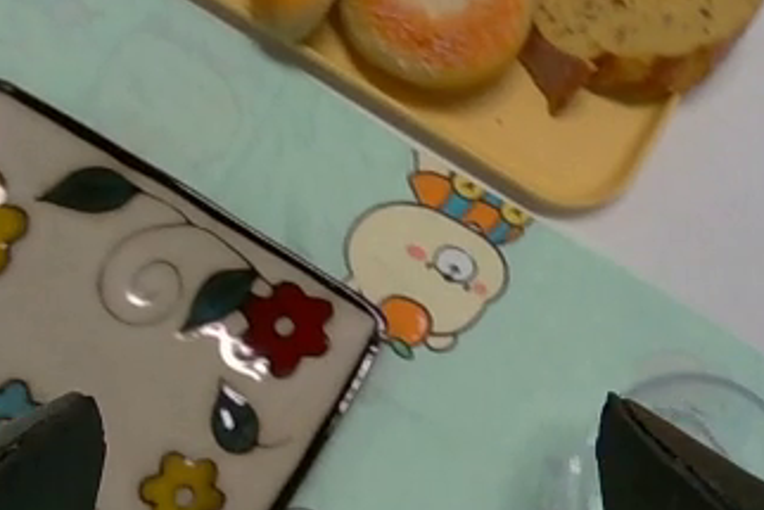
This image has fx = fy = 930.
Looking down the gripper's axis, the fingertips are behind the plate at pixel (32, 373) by 143 mm.
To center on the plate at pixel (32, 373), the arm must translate left.
